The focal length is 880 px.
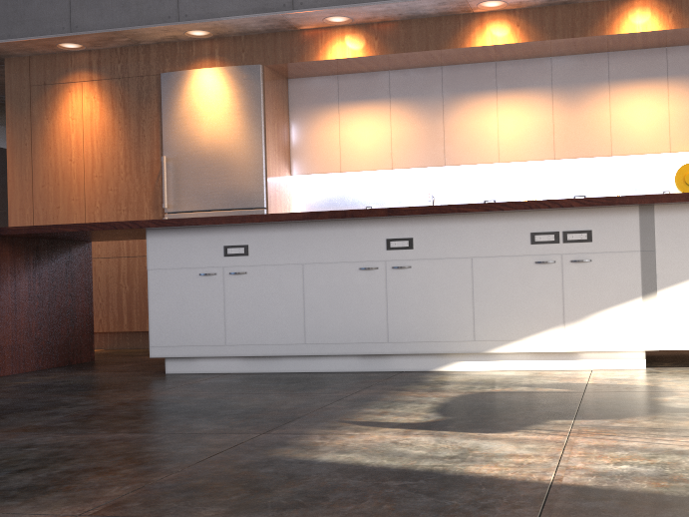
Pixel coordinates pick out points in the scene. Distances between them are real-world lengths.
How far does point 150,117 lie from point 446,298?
4.07 metres

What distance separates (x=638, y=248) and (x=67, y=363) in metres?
4.18

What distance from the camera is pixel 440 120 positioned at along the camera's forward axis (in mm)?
7835

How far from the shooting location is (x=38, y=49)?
27.1 ft

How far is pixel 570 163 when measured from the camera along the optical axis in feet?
25.3

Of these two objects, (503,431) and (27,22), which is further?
(27,22)

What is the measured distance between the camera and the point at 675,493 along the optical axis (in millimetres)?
2078

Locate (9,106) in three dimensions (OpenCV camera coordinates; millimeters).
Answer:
(-3080, -1406, 8549)

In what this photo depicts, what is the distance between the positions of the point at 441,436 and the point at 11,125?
6.74m

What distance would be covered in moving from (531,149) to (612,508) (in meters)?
5.89

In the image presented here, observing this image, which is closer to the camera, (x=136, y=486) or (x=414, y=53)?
(x=136, y=486)

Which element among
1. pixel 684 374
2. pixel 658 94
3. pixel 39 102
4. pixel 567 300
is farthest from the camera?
pixel 39 102

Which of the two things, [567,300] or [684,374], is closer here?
[684,374]

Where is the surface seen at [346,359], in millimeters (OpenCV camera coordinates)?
(15, 610, 5344)

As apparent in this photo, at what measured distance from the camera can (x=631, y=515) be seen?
6.28ft

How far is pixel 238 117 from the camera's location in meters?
7.78

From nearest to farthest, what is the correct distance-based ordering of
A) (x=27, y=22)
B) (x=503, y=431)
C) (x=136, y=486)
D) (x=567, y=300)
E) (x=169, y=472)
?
(x=136, y=486) → (x=169, y=472) → (x=503, y=431) → (x=567, y=300) → (x=27, y=22)

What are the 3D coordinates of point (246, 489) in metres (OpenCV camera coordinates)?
(-0.26, 0.61, 2.38)

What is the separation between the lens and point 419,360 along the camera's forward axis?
17.1 feet

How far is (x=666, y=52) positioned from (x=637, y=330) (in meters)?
3.45

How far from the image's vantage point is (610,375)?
455 centimetres

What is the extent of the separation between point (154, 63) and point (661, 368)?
17.5 feet

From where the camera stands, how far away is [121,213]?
8174 millimetres
